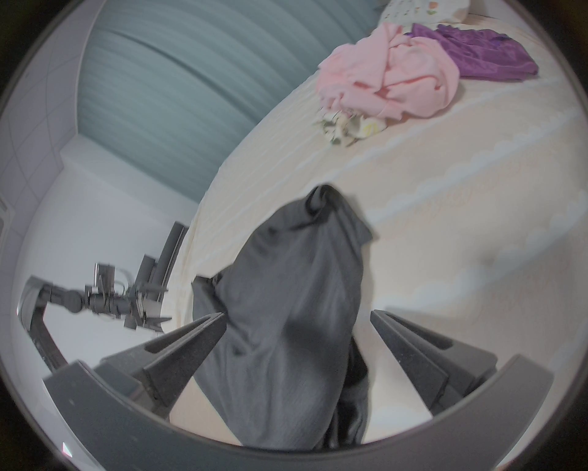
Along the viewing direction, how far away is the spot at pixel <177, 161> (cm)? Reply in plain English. Measured from the camera, the spot at pixel <177, 161> is 168.5 cm away.
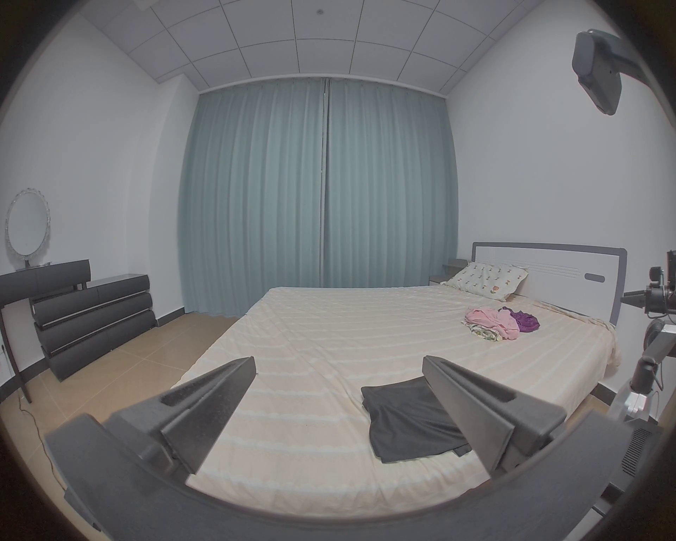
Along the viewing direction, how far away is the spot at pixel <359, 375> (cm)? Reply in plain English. Measured from the camera, the spot at pixel <359, 375> is 47.9 cm away.
